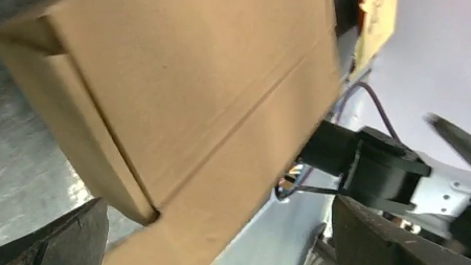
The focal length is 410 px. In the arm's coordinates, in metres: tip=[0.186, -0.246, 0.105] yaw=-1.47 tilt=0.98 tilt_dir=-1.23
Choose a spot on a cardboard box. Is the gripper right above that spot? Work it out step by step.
Cardboard box: at (179, 75)
Going straight down, the gripper lands at: (145, 171)
Offset right in the picture ≈ 0.031 m
Offset up in the picture ≈ 0.027 m
Picture right, in the arm's axes = (cos(yaw), sin(yaw)) = (cos(-1.47), sin(-1.47)) = (0.101, -0.995)
Picture up, in the arm's axes = (-sin(yaw), cos(yaw)) = (0.995, 0.101)
Move = offset right · picture right + offset up · picture up = 0.031 · (0.101, -0.995) + 0.027 · (0.995, 0.101) = (0.030, -0.028) m
New position = tip + move = (0.186, -0.246) + (0.030, -0.028) = (0.216, -0.274) m
Distance to move = √(0.030² + (-0.028)²) = 0.041 m
Lined up (within 0.02 m)? 0.041 ≥ 0.02, so no
